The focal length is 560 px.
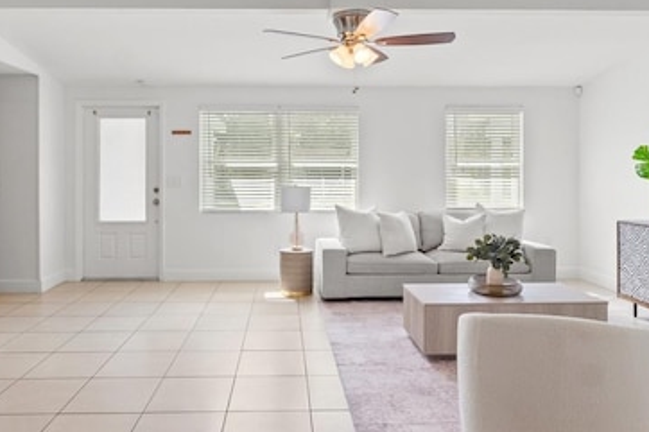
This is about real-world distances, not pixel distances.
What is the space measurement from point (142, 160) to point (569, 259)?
5417 mm

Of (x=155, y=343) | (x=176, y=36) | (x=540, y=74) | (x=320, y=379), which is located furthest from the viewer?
(x=540, y=74)

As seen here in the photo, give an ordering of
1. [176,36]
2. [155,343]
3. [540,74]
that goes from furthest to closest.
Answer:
1. [540,74]
2. [176,36]
3. [155,343]

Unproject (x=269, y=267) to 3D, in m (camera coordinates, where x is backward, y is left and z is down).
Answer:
(-6.95, 0.69, 0.63)

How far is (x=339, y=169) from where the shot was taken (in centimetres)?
691

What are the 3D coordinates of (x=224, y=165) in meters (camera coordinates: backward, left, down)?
(-6.84, 1.24, -0.63)

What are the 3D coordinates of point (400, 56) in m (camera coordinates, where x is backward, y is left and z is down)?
(-6.00, -0.81, -1.73)

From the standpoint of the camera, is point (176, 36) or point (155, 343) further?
point (176, 36)

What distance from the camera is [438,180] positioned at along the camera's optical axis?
6.99 m

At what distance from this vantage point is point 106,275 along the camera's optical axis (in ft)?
22.5

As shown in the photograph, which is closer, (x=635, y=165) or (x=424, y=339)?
(x=424, y=339)

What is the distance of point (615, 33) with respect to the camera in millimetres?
5430

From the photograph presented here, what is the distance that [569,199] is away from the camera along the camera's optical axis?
711cm

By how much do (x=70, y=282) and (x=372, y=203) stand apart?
12.4ft

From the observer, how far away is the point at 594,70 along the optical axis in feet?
21.2

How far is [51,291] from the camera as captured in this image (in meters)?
6.16

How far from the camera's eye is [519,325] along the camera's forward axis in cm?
210

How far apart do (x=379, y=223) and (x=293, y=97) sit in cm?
192

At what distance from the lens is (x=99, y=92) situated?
663cm

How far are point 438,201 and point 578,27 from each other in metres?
2.51

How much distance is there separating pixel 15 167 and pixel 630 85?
21.8ft

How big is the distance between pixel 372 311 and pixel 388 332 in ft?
2.53

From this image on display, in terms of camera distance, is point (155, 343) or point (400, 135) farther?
point (400, 135)
